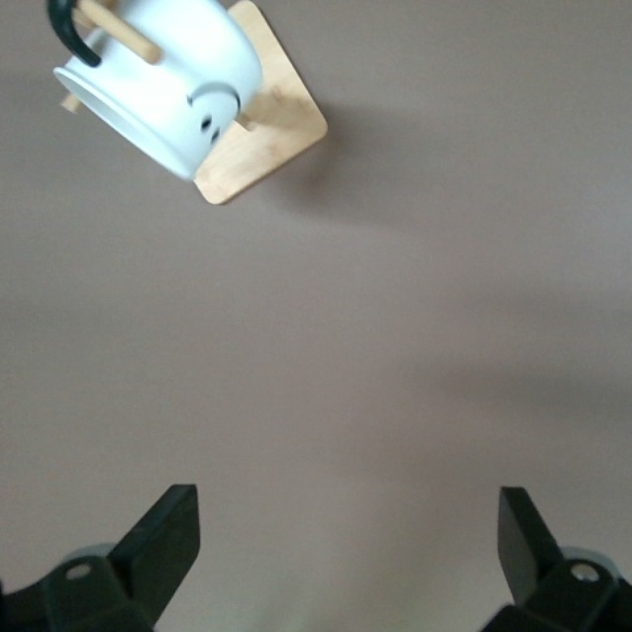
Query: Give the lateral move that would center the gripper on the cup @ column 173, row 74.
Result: Left by 4.1 inches
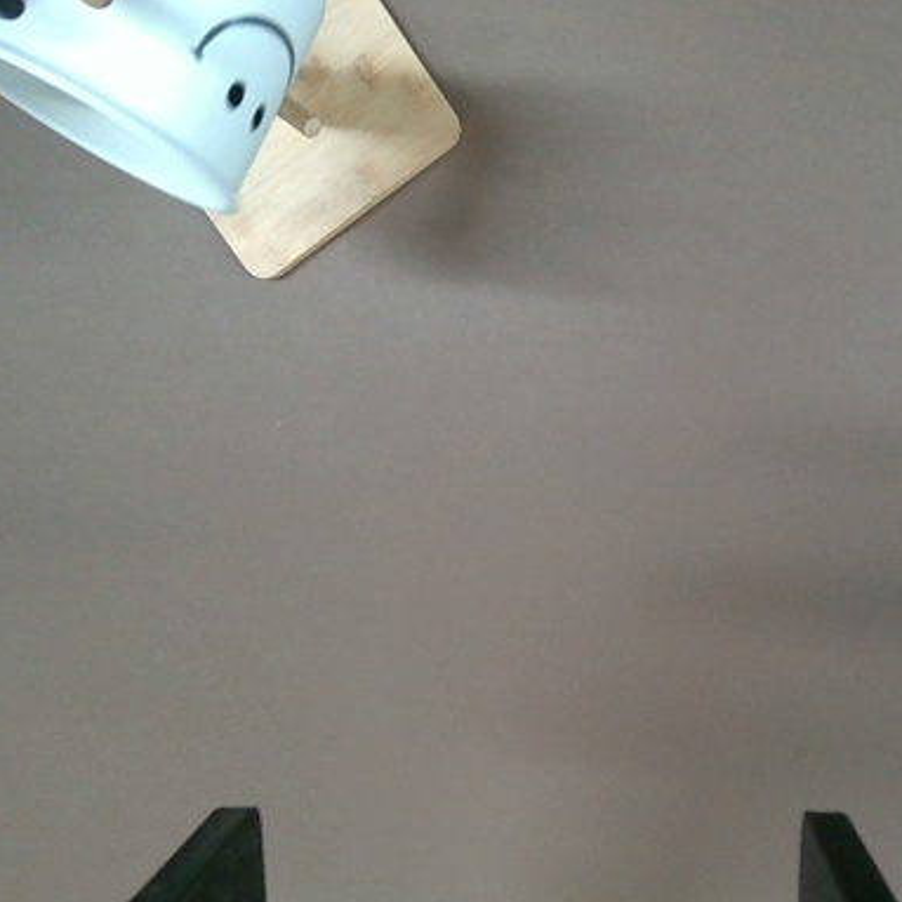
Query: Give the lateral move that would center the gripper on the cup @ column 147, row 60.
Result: Left by 4.8 inches
